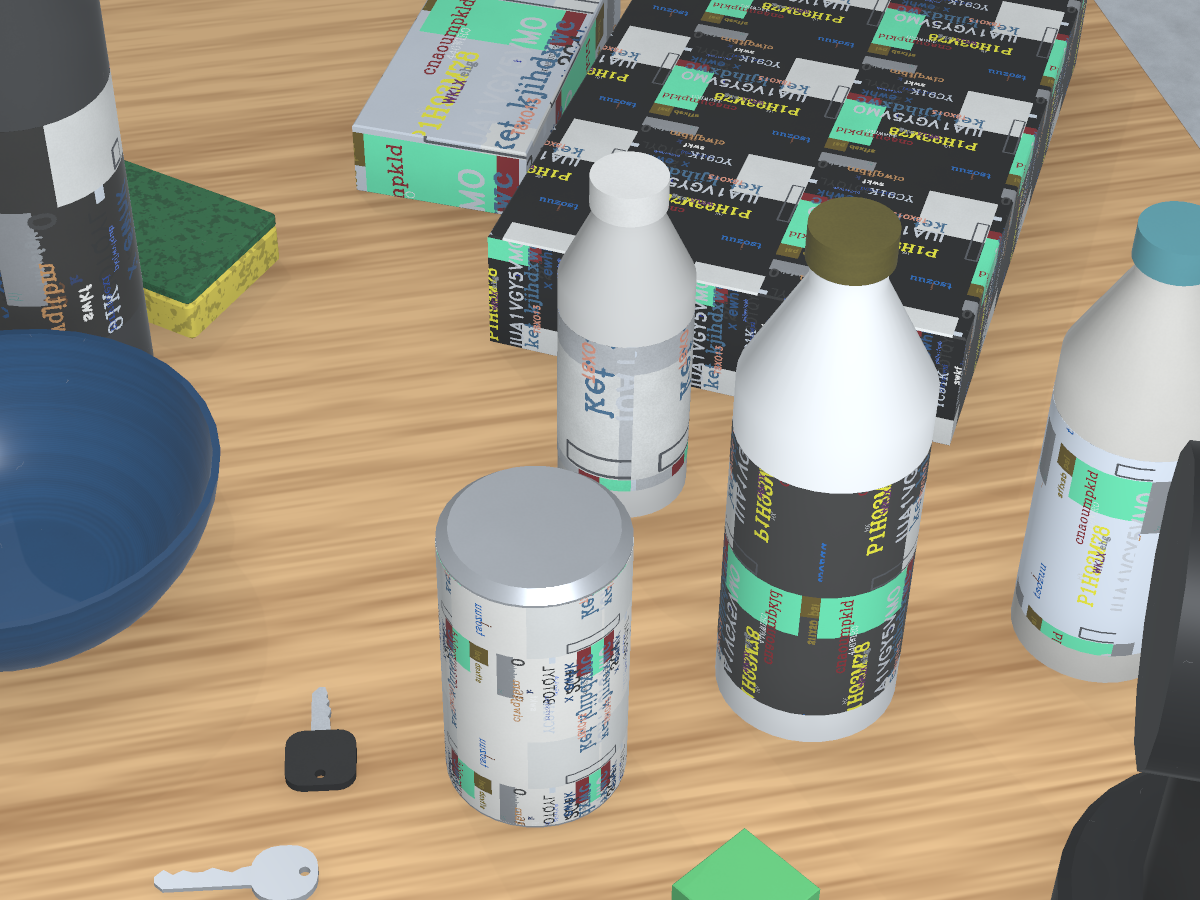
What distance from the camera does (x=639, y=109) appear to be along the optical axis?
105.9cm

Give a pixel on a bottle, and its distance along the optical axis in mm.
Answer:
(626, 338), 884 mm

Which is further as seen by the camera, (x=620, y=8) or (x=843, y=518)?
(x=620, y=8)

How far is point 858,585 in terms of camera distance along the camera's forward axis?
2.650 ft

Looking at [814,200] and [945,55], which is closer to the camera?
[814,200]

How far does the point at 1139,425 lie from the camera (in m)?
0.798

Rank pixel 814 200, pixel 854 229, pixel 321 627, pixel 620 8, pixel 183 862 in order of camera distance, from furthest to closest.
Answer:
1. pixel 620 8
2. pixel 814 200
3. pixel 321 627
4. pixel 183 862
5. pixel 854 229

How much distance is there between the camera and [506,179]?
3.549 feet

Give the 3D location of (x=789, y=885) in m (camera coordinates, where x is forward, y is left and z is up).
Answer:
(0.771, -0.063, -0.144)

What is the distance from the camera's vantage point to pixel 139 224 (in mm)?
1045

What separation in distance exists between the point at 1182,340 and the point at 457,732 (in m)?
0.283

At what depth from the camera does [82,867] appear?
815 millimetres

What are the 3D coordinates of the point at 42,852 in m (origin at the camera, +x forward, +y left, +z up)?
(0.820, 0.197, -0.142)

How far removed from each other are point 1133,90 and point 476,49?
335 millimetres

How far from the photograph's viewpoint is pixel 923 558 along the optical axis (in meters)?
0.933

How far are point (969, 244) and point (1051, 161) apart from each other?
16.8 centimetres

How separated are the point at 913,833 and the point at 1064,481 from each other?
0.450 feet

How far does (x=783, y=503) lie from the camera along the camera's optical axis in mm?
786
